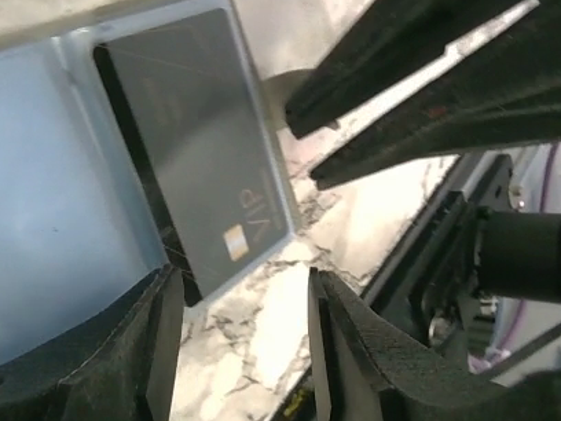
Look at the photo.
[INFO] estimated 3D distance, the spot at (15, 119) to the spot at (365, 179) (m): 0.190
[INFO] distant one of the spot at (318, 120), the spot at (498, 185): spot at (498, 185)
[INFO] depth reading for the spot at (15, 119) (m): 0.127
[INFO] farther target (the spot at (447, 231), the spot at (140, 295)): spot at (447, 231)
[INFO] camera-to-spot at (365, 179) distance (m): 0.284
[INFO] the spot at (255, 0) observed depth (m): 0.212
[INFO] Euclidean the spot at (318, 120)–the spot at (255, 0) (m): 0.091
